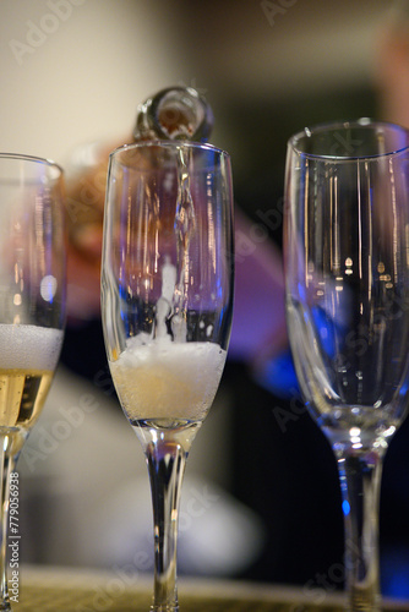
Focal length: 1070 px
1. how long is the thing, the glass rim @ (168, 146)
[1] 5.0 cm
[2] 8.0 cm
1
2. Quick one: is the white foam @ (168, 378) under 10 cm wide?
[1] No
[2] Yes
2
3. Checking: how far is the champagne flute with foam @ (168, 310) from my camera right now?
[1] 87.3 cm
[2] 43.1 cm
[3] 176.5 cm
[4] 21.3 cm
2
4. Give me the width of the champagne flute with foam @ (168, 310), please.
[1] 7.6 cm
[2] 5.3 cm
2
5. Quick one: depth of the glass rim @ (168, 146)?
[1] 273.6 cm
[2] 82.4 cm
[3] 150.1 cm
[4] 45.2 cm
4
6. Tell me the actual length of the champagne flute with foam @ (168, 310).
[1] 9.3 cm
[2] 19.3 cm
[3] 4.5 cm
2
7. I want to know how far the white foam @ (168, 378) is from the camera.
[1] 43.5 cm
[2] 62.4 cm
1
